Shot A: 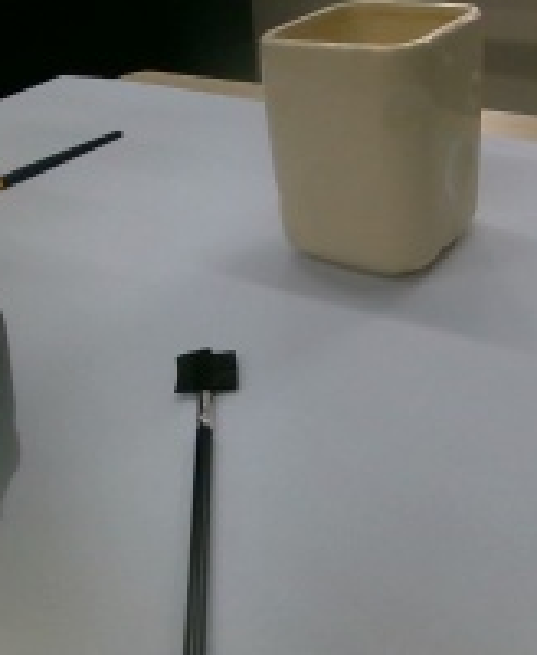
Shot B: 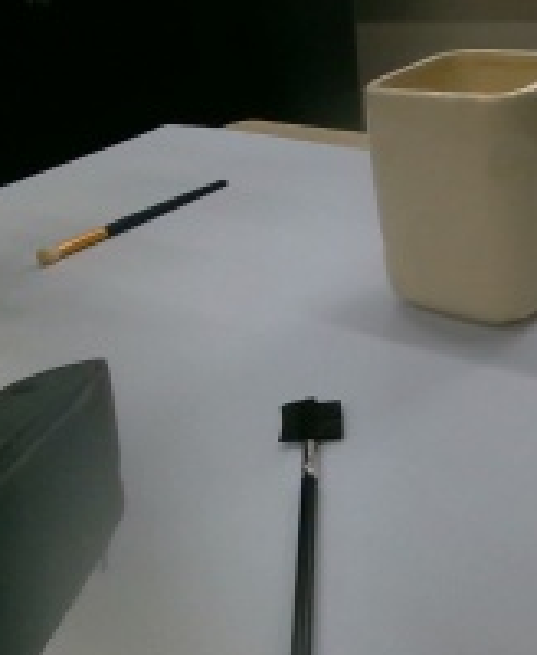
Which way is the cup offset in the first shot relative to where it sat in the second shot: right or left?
left
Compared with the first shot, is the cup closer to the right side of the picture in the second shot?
yes
